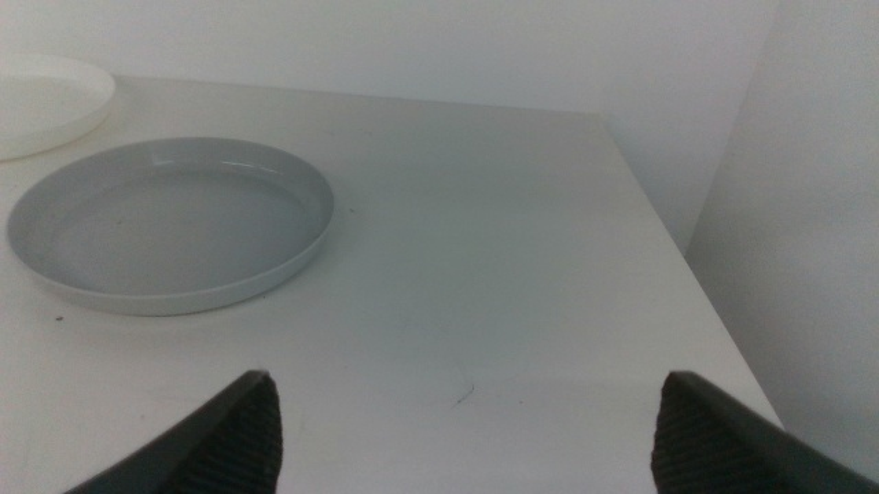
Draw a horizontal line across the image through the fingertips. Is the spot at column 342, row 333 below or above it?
In the image, the spot at column 342, row 333 is above the fingertips.
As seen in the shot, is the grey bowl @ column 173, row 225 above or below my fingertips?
In the shot, the grey bowl @ column 173, row 225 is above the fingertips.
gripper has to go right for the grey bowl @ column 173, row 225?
no
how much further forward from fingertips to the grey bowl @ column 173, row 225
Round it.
The forward offset of the grey bowl @ column 173, row 225 from the gripper's fingertips along the gripper's axis is 11 in.
